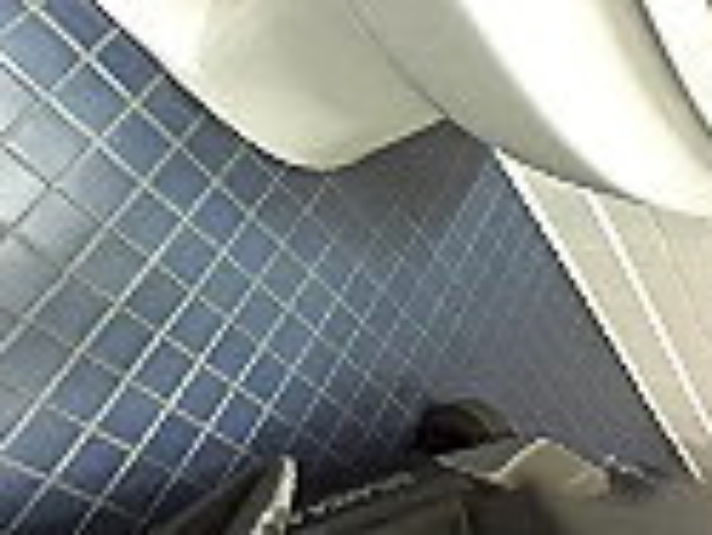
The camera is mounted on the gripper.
Prompt: Estimate how far from the lens the toilet bowl near (458, 71) is.
1. 463 mm 2. 158 mm 3. 92 mm 4. 270 mm
Response: 4

Prompt: Would you say point (76, 475) is behind point (646, 105), depth-wise, from the camera's view?
1. Yes 2. No
Response: 1

Prompt: camera to the floor near (99, 287) distance pls
1. 93 mm 2. 477 mm 3. 160 mm 4. 276 mm
Response: 2

